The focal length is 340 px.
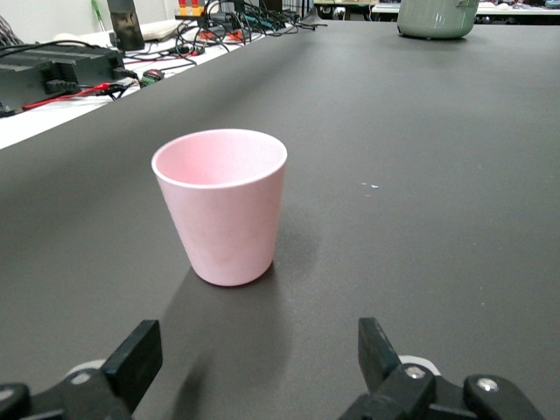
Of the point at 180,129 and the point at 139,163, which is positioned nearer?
the point at 139,163

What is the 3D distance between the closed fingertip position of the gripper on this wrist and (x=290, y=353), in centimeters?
2.5

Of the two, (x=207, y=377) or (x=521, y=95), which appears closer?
(x=207, y=377)

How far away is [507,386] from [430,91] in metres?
0.605

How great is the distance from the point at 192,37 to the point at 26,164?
97.7 cm

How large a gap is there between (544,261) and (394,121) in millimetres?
289

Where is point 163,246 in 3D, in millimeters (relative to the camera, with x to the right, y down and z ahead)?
(-90, 24, 254)

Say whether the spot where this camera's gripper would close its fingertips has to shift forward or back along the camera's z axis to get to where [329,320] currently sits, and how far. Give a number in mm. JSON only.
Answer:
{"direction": "forward", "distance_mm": 34}

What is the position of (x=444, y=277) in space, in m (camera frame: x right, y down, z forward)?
(0.108, 0.043, 0.225)

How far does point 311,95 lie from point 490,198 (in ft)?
1.170

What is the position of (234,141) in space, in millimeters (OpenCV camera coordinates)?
(-32, -48, 224)

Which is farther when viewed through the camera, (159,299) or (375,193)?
(375,193)

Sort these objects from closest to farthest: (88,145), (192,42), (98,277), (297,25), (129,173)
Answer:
(98,277) < (129,173) < (88,145) < (192,42) < (297,25)

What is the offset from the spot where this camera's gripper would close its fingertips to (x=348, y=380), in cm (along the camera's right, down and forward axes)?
(4.3, 2.1, 0.4)

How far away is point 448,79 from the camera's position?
0.671 meters

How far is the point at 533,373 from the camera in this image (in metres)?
0.170

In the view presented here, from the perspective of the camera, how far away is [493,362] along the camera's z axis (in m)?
0.175

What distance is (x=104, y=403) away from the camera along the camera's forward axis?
87 mm

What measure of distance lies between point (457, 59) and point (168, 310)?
912mm

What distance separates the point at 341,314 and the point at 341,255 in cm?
5.4

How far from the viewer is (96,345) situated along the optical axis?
18.5cm

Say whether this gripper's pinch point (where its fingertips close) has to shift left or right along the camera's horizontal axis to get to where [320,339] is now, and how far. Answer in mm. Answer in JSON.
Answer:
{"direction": "right", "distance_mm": 31}

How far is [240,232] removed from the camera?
189 mm

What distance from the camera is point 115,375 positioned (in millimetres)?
114

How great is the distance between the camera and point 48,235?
265mm

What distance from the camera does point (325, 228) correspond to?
10.68 inches

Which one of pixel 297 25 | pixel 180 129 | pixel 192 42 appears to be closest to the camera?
pixel 180 129
